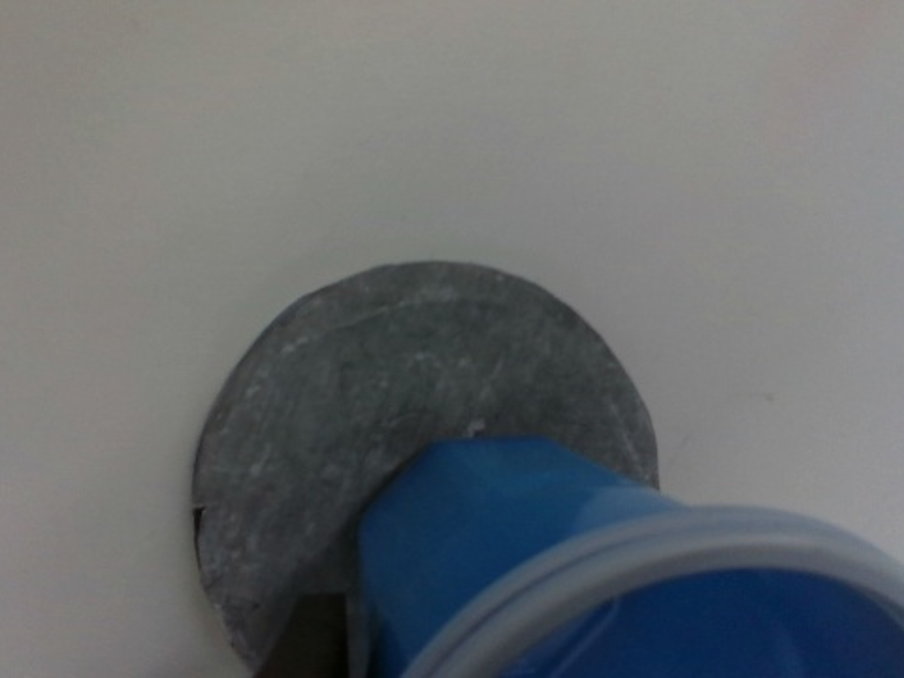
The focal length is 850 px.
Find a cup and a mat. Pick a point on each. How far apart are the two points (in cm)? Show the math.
Cup: pixel (541, 547), depth ≈ 14.1 cm
Mat: pixel (332, 415), depth ≈ 15.8 cm
Offset in the image plane ≈ 4.1 cm
Depth offset = 15.8 − 14.1 = 1.7 cm
Distance = √(offset in the image plane² + depth offset²) = √(4.1² + 1.7²) = 4.4 cm
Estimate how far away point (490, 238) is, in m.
0.16
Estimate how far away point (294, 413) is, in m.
0.16
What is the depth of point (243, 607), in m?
0.16
